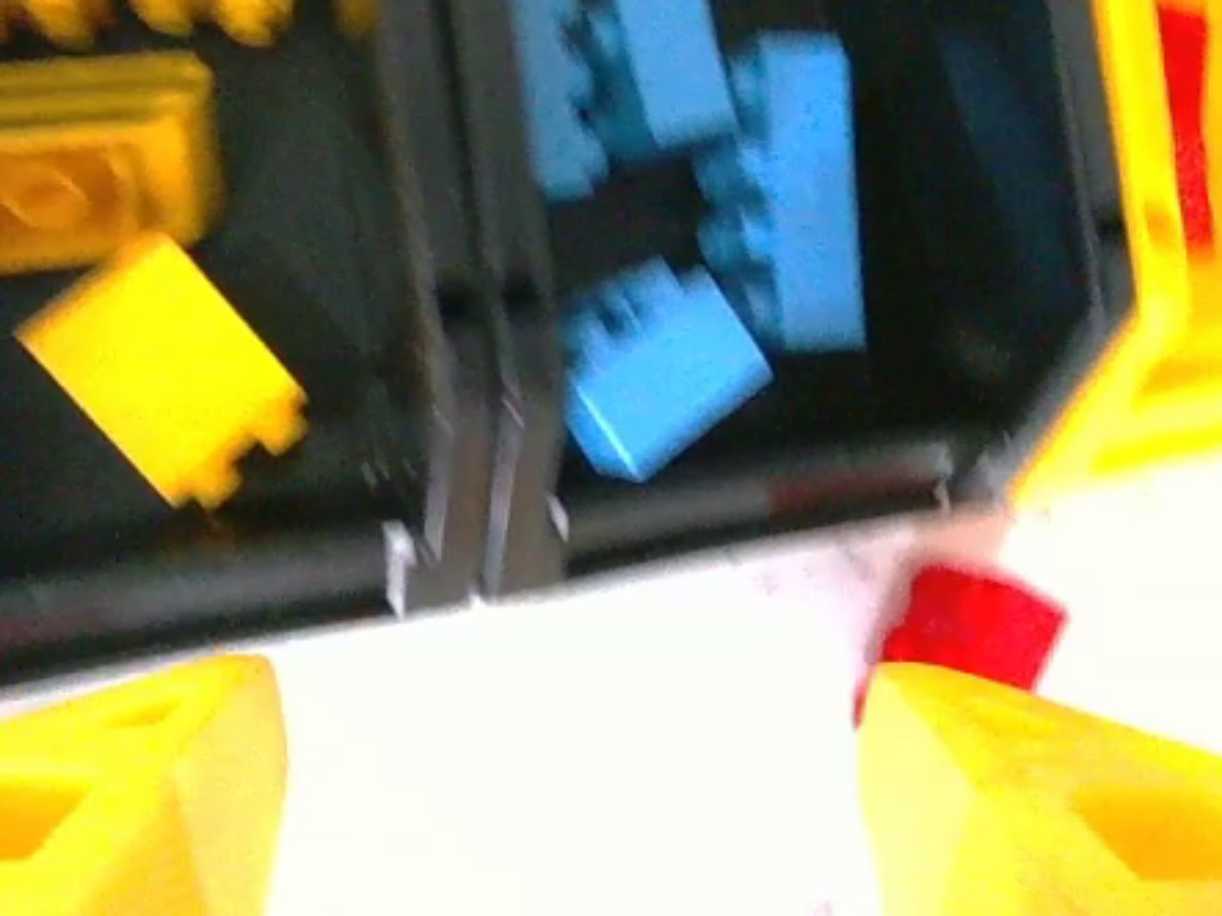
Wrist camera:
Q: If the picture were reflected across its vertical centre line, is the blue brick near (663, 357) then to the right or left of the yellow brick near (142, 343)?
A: Left.
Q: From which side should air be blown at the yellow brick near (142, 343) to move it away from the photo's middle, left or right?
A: Right.
